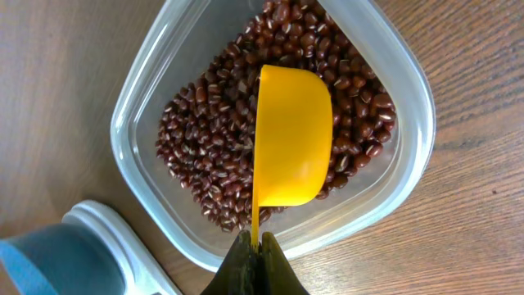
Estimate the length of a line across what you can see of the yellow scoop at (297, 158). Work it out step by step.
Actual size ≈ 2.9 cm
Edge pixels: (255, 156), (328, 160)
Size in pixels = sqrt((328 - 255)^2 + (160 - 156)^2) = 73 px
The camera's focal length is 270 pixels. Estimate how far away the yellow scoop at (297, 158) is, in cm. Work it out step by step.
Depth = focal length * actual size / size in pixels = 270 * 2.9 / 73 = 10.7 cm
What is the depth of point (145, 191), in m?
0.167
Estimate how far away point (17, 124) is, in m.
0.435
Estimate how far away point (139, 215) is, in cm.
33.5
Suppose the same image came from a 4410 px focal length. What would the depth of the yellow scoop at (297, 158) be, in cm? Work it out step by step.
Depth = focal length * actual size / size in pixels = 4410 * 2.9 / 73 = 175.2 cm
